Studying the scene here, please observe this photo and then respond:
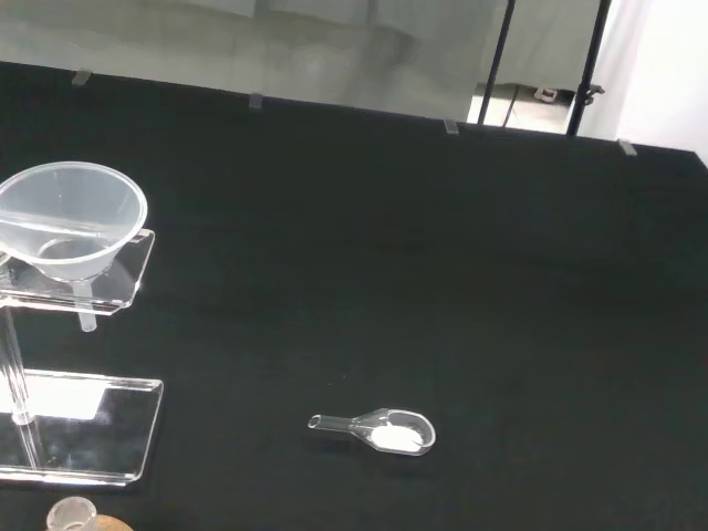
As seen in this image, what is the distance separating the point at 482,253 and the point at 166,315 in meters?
0.37

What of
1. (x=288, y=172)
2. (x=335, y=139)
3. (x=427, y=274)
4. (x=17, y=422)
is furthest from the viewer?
(x=335, y=139)

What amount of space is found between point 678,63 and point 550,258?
52.9 cm

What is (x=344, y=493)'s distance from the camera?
20.99 inches

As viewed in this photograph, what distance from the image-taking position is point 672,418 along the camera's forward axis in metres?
0.65

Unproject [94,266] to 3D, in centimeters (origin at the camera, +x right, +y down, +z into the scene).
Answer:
(-15.6, 0.0, 40.4)

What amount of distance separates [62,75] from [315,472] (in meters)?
0.72

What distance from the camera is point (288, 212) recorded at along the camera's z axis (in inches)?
31.68

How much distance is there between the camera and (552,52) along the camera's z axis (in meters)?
1.92

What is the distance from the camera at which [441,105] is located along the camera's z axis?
1.38m

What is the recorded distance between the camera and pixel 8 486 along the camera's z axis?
0.49m

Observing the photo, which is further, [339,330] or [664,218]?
[664,218]

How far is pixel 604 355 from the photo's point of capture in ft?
2.30

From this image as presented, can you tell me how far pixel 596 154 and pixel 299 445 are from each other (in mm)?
712

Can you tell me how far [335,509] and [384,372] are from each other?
14.9cm

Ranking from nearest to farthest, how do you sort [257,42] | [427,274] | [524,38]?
[427,274], [257,42], [524,38]

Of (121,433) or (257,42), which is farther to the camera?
(257,42)

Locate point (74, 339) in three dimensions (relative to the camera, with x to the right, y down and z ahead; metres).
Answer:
(-0.252, 0.065, 0.609)

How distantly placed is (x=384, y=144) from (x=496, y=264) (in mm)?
275

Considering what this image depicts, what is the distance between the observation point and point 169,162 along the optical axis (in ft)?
2.77

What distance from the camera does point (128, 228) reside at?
1.370 ft

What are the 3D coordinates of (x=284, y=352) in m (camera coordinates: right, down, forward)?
(-0.068, 0.081, 0.635)

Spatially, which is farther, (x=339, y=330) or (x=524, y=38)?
(x=524, y=38)
